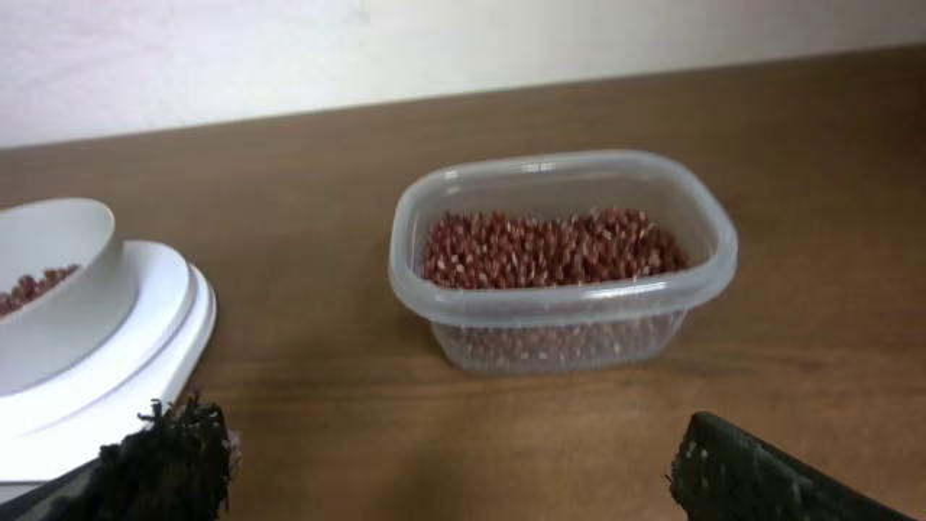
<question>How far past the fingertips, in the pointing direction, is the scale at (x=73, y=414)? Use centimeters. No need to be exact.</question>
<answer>10 centimeters more.</answer>
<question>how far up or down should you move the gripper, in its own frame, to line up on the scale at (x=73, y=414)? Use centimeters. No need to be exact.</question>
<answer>It's 9 centimeters down.</answer>
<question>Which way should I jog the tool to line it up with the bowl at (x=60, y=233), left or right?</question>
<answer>Left.</answer>
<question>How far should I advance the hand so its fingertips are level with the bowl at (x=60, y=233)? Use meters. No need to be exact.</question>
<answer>Something like 0.19 meters.</answer>
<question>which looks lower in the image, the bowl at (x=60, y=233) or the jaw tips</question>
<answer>The jaw tips are lower in the image.</answer>
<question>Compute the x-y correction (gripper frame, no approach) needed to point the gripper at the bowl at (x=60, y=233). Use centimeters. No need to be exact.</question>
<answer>Go 25 centimeters left and 3 centimeters down.</answer>
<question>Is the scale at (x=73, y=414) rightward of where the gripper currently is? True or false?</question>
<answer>False</answer>
